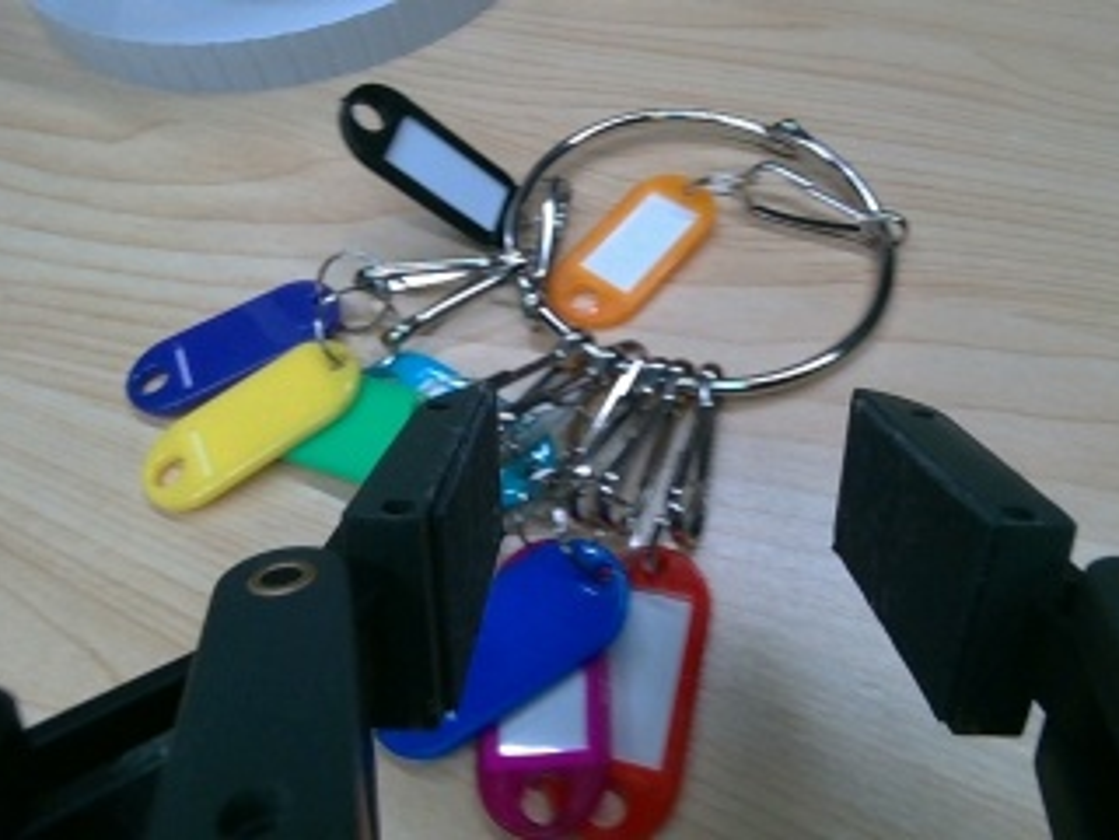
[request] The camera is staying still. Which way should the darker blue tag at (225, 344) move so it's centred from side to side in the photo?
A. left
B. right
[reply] B
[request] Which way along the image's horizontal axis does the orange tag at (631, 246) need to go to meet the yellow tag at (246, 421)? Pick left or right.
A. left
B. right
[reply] A
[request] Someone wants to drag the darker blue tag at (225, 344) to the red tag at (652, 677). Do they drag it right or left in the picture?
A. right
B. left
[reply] A
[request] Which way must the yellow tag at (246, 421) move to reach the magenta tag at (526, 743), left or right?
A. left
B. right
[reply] B
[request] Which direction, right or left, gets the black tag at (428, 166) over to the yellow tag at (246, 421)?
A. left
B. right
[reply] A
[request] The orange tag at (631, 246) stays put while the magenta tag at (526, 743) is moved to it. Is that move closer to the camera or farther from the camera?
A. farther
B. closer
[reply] A
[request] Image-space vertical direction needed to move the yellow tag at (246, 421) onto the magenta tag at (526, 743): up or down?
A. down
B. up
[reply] A
